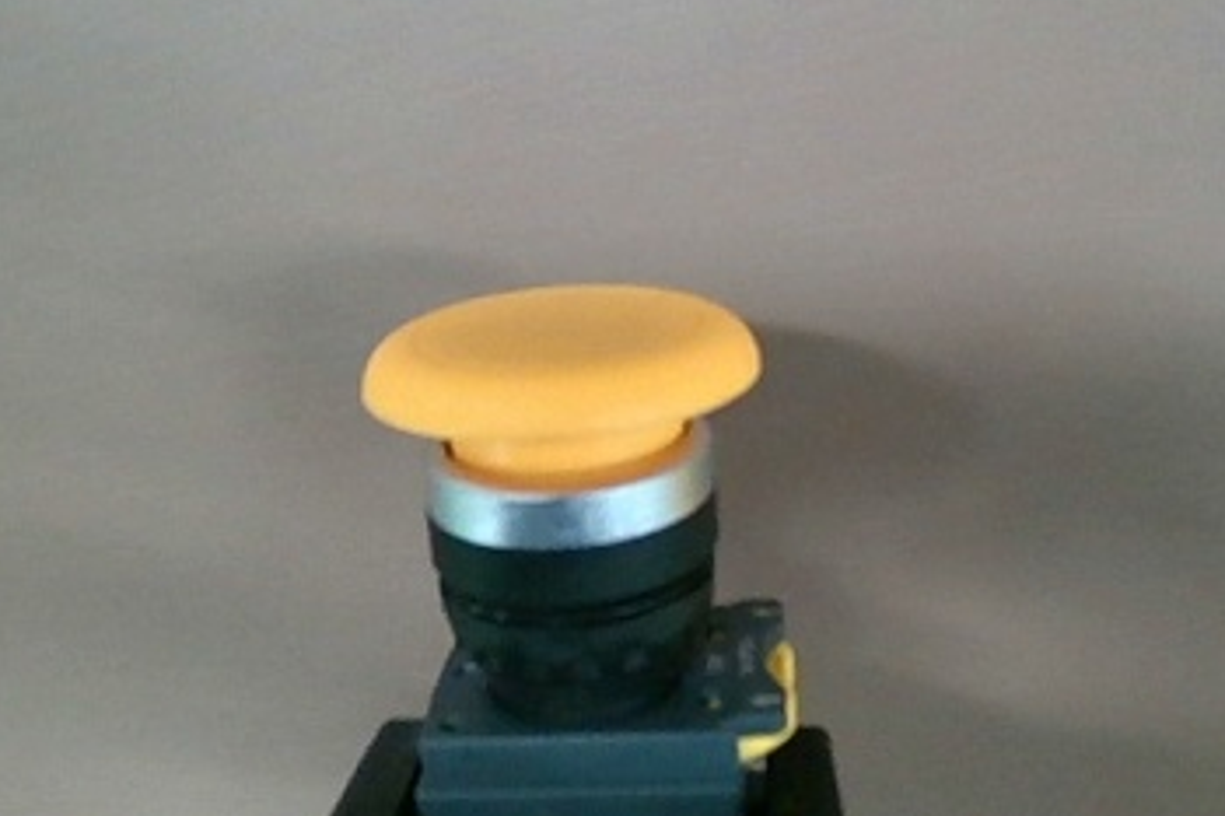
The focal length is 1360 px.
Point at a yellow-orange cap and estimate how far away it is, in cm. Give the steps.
Location: (561, 365)
Endpoints: (362, 402), (759, 366)
Size in the image = sqrt((759 - 362)^2 + (402 - 366)^2) = 399 px
Physical size: about 4.0 cm
Distance from the camera = focal length * physical size / size in the image = 1360 * 4.0 / 399 = 13.6 cm
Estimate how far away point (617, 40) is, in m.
0.182
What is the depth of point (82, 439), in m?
0.197
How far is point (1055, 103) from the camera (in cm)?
18.0
